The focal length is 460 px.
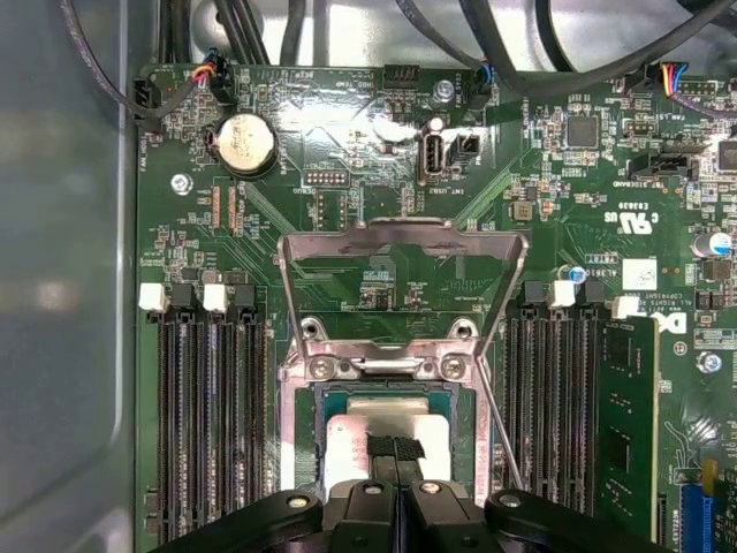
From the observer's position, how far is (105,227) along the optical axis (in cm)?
14.8

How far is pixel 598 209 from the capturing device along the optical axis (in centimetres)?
17.0

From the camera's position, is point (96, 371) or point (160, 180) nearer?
point (96, 371)

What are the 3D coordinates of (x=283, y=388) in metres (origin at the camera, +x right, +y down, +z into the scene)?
(-0.030, 0.038, 0.164)

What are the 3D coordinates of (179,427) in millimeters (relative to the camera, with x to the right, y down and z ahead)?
(-67, 52, 163)

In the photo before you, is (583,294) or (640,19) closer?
(583,294)

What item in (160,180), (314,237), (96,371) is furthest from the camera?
(160,180)

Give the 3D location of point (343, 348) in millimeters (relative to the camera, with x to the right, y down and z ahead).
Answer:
(-8, 24, 165)

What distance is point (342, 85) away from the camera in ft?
0.55

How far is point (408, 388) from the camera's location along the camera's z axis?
162 mm

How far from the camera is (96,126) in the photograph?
14.2 cm

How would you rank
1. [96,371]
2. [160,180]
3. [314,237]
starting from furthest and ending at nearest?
1. [160,180]
2. [96,371]
3. [314,237]

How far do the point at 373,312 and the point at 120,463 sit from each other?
103 mm

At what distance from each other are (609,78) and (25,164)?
0.19m

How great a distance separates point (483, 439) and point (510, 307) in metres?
0.05

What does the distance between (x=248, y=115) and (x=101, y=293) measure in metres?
0.08

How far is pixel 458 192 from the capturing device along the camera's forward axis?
0.17 meters

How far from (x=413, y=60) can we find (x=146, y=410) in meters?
0.17

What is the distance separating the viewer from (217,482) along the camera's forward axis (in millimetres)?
164

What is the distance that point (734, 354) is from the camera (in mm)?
171

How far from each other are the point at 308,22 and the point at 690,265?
17.7 centimetres

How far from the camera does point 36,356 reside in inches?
4.59

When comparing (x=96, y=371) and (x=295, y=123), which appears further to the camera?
(x=295, y=123)
